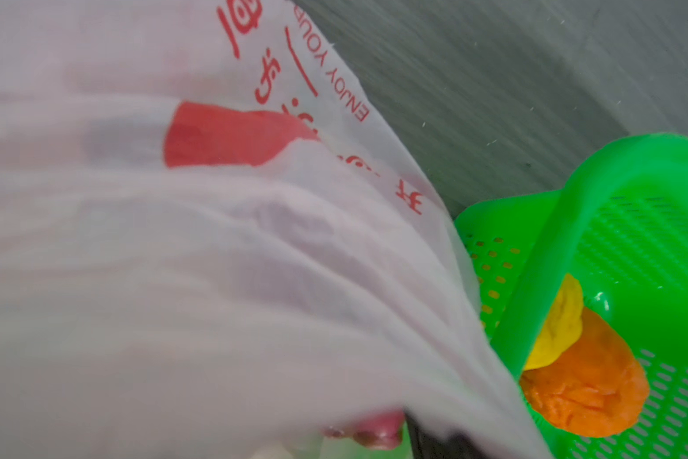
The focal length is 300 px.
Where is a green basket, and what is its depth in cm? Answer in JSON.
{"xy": [647, 223], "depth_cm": 17.4}
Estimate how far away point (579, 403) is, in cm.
18.0
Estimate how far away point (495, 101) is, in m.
0.199
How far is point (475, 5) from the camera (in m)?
0.186
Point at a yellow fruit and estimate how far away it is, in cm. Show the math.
Position in the image: (562, 326)
Edge pixels: (545, 366), (580, 287)
Size in the image = √((580 − 545)² + (366 − 287)²) = 86 px
True size ≈ 4.5 cm
Depth = focal length × true size ÷ size in the image = 300 × 4.5 ÷ 86 = 15.7 cm
